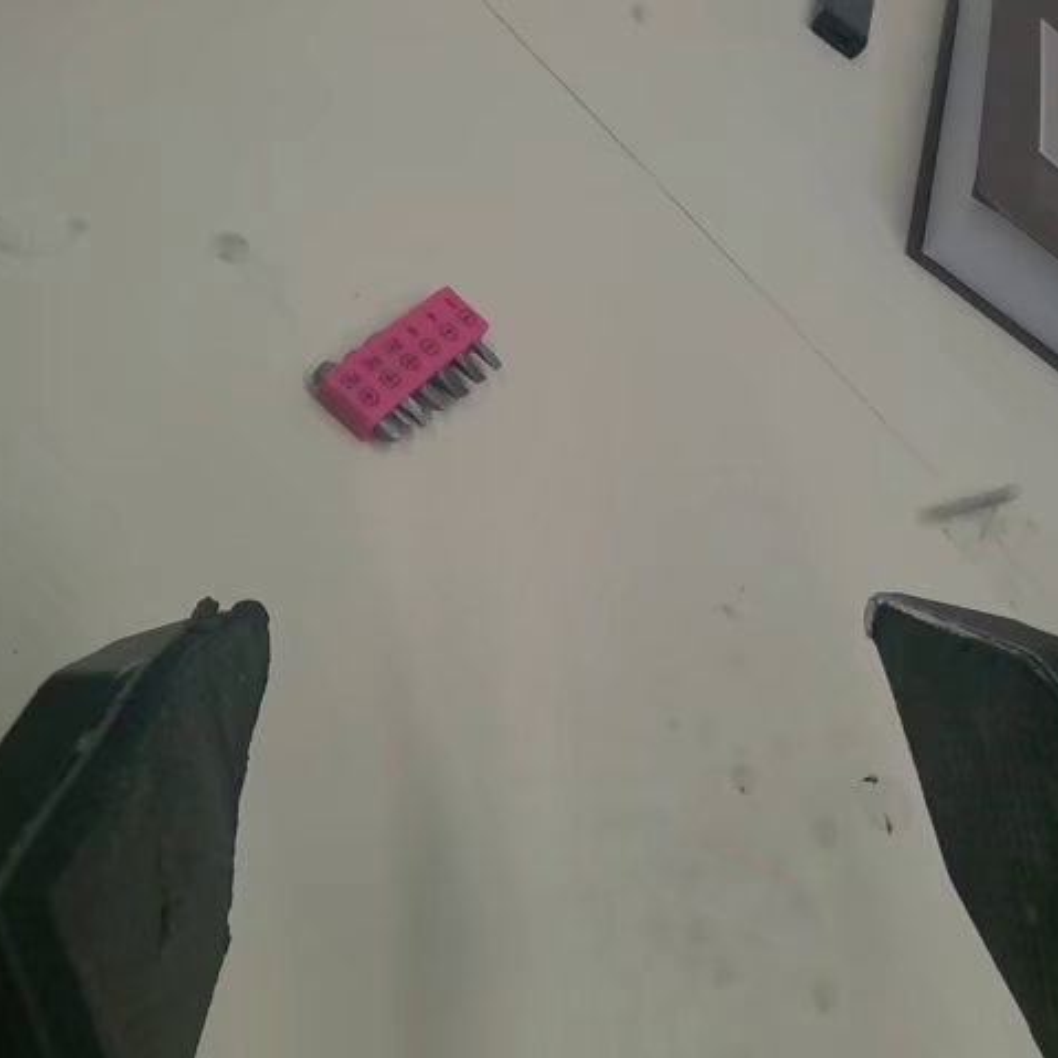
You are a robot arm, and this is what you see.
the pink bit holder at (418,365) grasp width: 2.2 cm.
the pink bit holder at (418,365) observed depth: 20.6 cm.
